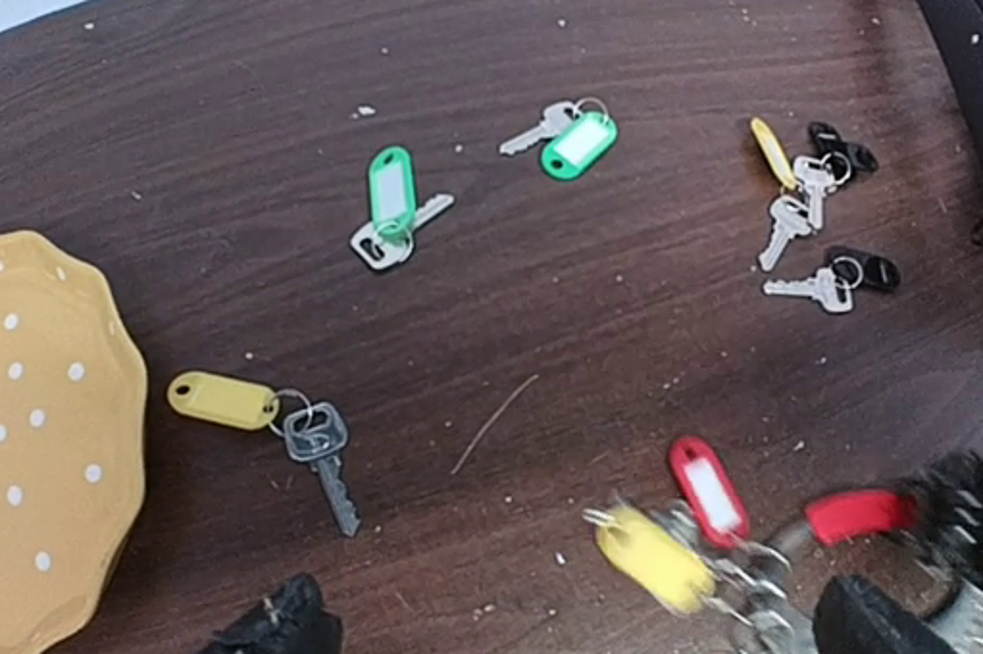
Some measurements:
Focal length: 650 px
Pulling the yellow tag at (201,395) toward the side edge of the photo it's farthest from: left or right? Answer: right
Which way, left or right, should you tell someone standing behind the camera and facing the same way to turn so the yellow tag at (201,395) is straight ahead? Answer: left
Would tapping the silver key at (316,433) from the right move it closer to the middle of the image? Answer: no
